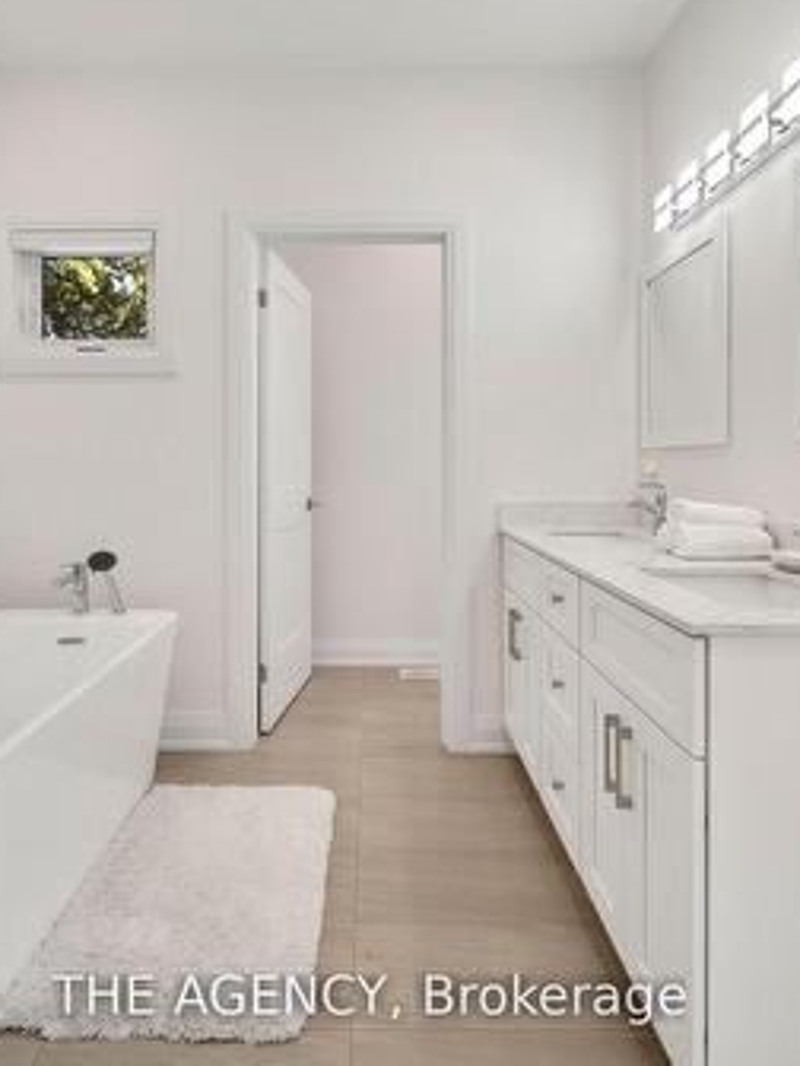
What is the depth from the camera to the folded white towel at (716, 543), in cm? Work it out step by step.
Edge pixels: (658, 539), (773, 544)
Physical size across the line of sight ≈ 28.3 cm
Apparent size = √((773 − 658)² + (544 − 539)²) = 115 px
Focal length ≈ 830 px
Distance = focal length × physical size ÷ apparent size = 830 × 28.3 ÷ 115 = 204.3 cm
